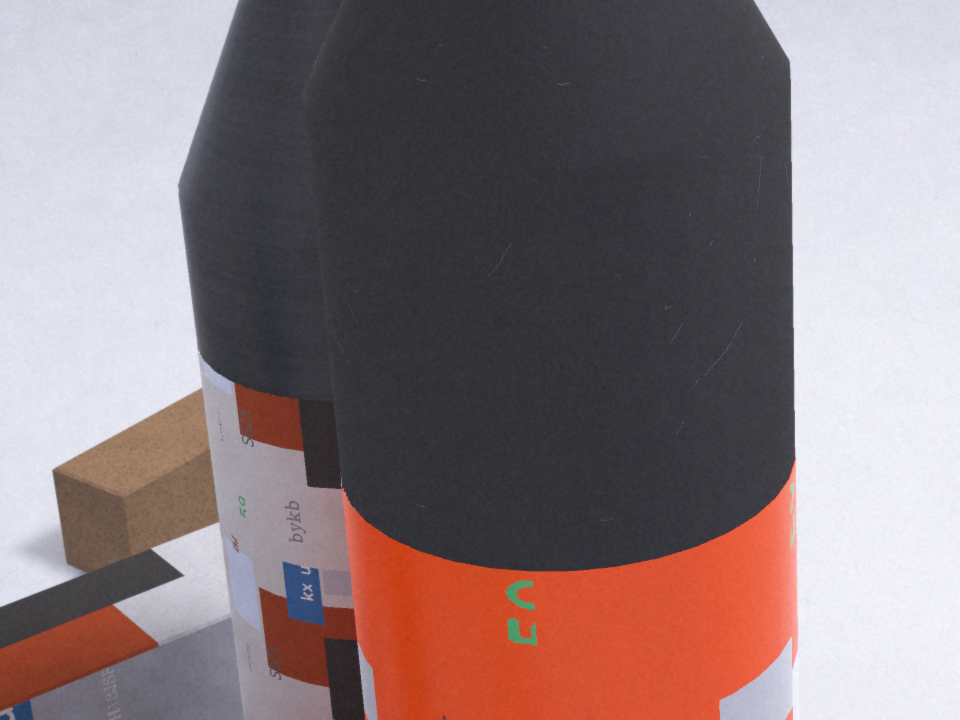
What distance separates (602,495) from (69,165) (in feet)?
2.180

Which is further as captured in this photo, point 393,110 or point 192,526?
point 192,526

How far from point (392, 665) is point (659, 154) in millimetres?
120

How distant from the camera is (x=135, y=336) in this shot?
3.027 ft

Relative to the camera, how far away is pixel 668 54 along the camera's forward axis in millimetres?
429

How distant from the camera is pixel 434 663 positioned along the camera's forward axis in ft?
1.565

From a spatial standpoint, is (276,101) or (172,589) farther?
(172,589)

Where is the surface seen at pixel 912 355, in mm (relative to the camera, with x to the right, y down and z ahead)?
(146, -2, 869)

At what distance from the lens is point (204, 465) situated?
770 millimetres

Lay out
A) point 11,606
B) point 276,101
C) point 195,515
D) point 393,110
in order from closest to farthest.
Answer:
1. point 393,110
2. point 276,101
3. point 11,606
4. point 195,515

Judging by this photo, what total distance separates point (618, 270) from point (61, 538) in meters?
0.398

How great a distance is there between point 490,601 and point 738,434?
54 mm

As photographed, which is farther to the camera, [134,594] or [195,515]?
[195,515]

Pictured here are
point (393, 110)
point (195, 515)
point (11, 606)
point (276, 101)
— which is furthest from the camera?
point (195, 515)

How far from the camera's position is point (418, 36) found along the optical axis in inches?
16.97

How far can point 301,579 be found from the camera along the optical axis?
1.830 feet

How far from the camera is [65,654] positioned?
660 millimetres

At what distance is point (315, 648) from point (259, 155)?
11.4 centimetres

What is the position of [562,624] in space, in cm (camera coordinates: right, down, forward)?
(1.5, 4.8, 46.3)

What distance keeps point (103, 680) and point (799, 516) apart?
231 mm

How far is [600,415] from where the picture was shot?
444mm

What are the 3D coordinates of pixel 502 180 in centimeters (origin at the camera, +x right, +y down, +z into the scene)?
(0.4, -3.0, 42.5)

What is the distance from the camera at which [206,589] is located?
0.685 meters
